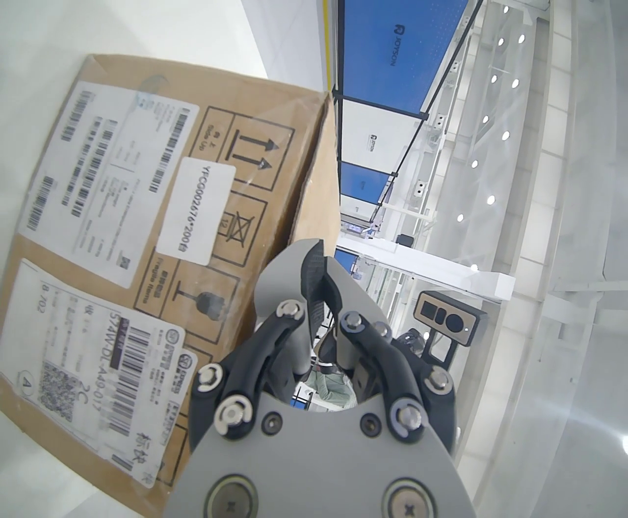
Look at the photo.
The surface at <530, 293> — depth? Round it.
364 cm
which is deeper the surface at <65, 253> or the surface at <495, 389>
the surface at <495, 389>
In this image, is the surface at <348, 150> over 200 cm away from the camera? Return a boolean.
true
Between the surface at <495, 389> and the surface at <279, 315>, how far is it? Round it.
485 cm
